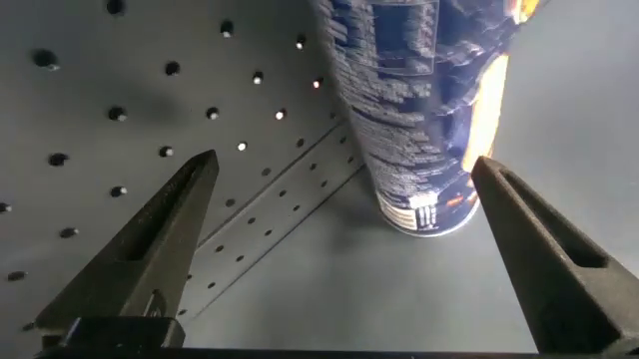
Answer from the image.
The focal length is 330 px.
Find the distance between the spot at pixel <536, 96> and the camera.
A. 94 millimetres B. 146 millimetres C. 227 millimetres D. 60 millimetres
C
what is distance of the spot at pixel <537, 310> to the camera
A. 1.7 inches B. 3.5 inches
B
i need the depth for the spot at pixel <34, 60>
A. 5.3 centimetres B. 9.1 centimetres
B
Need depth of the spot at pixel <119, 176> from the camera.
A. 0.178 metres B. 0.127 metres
B
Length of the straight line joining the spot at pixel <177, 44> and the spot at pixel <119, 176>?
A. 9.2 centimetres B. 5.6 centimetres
B
